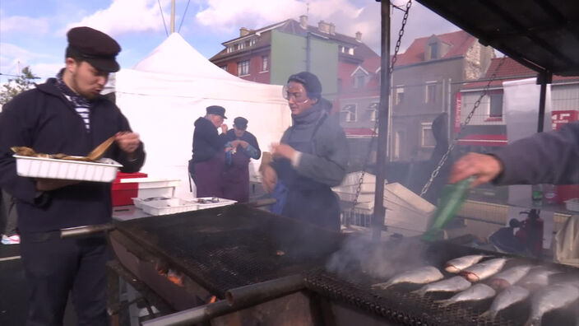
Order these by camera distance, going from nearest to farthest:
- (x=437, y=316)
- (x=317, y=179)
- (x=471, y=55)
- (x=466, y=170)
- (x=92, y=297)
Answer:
(x=437, y=316) < (x=466, y=170) < (x=92, y=297) < (x=317, y=179) < (x=471, y=55)

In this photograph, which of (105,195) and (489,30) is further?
(489,30)

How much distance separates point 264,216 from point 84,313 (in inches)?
50.6

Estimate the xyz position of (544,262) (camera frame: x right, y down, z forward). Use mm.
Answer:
(1129, 438, 1646)

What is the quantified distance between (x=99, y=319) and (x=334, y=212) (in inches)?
71.1

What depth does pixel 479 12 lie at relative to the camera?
2.64 metres

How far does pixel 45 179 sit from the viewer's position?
6.49 ft

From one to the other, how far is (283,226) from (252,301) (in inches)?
49.9

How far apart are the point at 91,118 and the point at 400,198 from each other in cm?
374

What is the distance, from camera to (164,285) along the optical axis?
2.45 meters

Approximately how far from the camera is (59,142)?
7.03 ft

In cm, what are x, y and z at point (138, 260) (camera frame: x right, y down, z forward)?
(-109, 70, 268)

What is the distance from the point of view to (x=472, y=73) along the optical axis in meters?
21.4

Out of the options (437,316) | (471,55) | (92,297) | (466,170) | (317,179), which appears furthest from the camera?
(471,55)

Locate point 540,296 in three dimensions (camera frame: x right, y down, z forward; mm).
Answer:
(863, 459, 1279)

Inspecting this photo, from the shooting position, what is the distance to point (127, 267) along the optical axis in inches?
116

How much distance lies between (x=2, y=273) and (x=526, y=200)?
6.33 m

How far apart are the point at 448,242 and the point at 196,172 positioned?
4203mm

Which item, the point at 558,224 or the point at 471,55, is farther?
the point at 471,55

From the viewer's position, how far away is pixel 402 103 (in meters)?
12.3

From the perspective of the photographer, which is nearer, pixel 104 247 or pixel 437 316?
pixel 437 316

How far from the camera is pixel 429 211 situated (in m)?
4.65

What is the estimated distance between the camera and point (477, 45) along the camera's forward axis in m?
23.3
